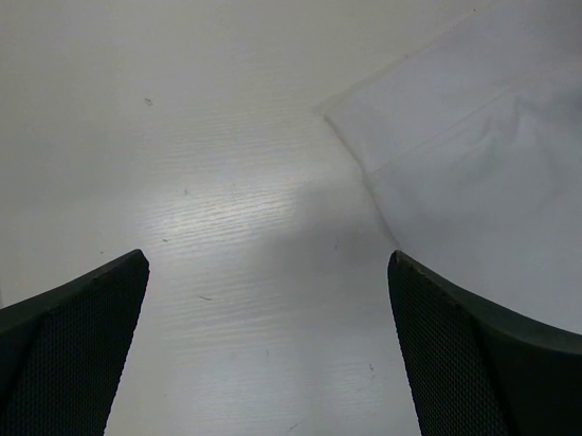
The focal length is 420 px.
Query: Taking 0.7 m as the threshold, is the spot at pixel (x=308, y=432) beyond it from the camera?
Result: no
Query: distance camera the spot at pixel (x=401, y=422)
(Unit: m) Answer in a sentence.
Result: The depth of the spot at pixel (x=401, y=422) is 0.338 m.
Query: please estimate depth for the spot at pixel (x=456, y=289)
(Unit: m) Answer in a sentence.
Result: In this image, the depth of the spot at pixel (x=456, y=289) is roughly 0.102 m.
